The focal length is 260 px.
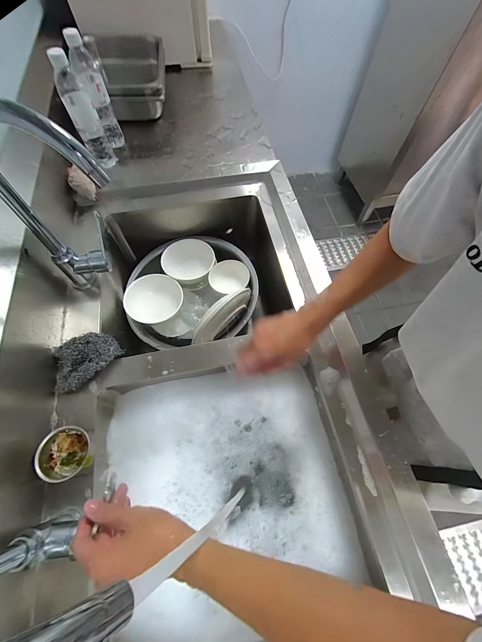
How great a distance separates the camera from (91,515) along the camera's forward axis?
28.4 centimetres

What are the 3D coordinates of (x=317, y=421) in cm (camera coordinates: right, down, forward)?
(15.0, 19.8, 49.7)

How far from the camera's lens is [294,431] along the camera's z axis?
1.645 feet

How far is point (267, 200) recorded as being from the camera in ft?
2.261

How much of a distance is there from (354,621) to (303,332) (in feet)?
0.899

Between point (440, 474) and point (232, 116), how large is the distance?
1.079 m

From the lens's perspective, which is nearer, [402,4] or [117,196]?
[117,196]

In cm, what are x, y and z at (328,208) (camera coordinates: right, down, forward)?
(58.7, -74.5, 171.1)

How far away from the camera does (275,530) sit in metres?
0.438

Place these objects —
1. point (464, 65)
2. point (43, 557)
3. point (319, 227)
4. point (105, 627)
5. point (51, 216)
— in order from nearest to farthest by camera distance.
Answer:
point (105, 627) < point (43, 557) < point (51, 216) < point (464, 65) < point (319, 227)

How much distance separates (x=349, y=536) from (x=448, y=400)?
33.1 cm

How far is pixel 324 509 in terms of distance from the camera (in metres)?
0.433

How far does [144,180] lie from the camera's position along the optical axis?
0.682m

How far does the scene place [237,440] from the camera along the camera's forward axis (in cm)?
50.1

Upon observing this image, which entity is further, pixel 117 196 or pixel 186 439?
pixel 117 196

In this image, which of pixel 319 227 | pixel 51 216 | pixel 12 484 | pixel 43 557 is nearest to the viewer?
pixel 43 557

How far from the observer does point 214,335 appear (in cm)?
63.3

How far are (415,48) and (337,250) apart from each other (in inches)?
35.80

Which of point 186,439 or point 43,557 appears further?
point 186,439

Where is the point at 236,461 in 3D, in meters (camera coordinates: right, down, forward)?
(-0.009, 0.271, 0.486)

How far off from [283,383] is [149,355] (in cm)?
26.9

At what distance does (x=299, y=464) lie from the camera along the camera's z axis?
47.7 centimetres

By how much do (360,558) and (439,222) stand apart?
0.507m
